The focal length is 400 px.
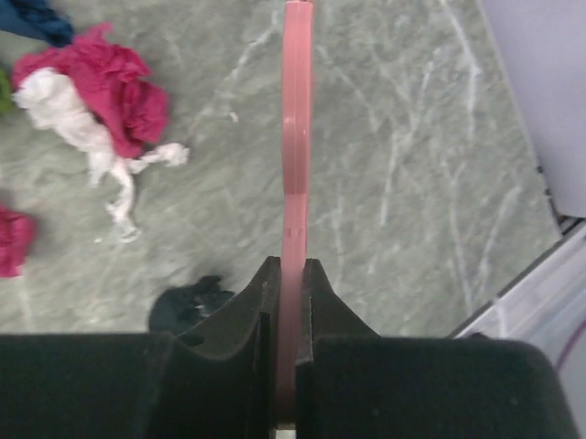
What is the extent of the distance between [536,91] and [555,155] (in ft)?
0.25

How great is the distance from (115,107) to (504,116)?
352 mm

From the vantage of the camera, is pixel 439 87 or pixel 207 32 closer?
pixel 207 32

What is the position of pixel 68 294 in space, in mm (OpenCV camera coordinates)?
(-153, 51, 275)

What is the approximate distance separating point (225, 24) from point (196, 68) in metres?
0.04

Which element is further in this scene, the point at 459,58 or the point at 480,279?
the point at 480,279

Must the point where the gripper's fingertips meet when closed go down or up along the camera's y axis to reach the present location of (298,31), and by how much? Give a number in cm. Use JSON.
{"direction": "up", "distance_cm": 8.1}

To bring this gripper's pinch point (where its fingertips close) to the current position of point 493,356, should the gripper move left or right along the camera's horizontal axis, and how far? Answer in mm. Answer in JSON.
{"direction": "right", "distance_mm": 17}

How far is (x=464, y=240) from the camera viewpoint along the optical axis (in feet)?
1.26

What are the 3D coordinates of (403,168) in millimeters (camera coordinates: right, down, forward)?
(99, -46, 353)

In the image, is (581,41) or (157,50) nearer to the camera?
(157,50)

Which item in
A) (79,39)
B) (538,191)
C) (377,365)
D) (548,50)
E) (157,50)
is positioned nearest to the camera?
(377,365)

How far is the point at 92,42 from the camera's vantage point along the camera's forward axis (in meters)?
0.23

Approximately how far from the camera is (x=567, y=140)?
0.40m

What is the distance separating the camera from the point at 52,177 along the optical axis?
0.868 feet

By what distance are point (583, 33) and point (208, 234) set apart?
1.180 ft

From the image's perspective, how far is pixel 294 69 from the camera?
131 mm

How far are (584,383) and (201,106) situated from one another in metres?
0.53

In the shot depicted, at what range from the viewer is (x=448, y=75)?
1.181 feet

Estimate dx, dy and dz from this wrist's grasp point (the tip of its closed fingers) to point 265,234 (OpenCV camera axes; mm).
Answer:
(-22, -6, 167)

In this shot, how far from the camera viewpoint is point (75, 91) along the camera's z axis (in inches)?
9.10

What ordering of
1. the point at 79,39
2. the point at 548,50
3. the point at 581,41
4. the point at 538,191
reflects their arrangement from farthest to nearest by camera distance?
the point at 538,191
the point at 548,50
the point at 581,41
the point at 79,39

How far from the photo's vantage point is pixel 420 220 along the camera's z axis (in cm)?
36.4

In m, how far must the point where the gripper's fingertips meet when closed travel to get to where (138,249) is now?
0.18

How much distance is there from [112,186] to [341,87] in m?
0.19

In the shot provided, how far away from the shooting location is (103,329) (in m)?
0.28

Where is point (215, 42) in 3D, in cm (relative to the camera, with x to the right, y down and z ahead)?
(-5.6, -12.9, 29.0)
